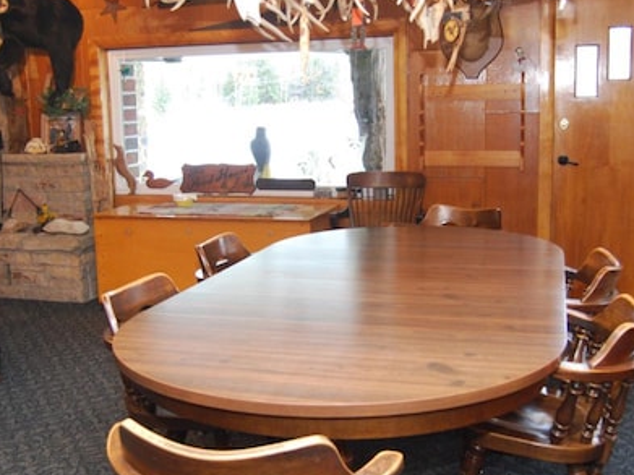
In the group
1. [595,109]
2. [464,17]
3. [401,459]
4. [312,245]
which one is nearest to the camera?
[401,459]

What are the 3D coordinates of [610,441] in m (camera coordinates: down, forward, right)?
(0.53, 2.01, 0.76)

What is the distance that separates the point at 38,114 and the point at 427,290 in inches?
173

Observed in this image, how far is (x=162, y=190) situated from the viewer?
5.72 meters

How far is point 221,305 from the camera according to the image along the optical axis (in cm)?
226

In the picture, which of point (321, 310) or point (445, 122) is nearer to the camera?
point (321, 310)

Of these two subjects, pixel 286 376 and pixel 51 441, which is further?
pixel 51 441

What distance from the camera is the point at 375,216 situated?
4789 mm

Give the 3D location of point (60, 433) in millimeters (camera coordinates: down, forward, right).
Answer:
(817, 3195, -1067)

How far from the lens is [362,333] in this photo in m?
1.96

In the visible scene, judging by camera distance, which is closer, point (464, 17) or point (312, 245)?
point (464, 17)

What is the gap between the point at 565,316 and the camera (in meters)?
2.10

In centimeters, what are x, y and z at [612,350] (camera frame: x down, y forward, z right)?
(28, 192, 73)

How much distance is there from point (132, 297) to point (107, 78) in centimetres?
366

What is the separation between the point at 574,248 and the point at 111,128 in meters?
3.36

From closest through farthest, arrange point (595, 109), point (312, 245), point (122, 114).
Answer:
point (312, 245), point (595, 109), point (122, 114)

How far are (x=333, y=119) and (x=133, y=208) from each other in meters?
1.53

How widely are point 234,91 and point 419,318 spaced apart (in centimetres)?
377

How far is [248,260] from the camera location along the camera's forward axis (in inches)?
116

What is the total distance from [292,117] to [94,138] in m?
1.48

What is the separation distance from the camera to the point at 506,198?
16.1ft

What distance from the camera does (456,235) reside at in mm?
3352

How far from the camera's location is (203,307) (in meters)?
2.24
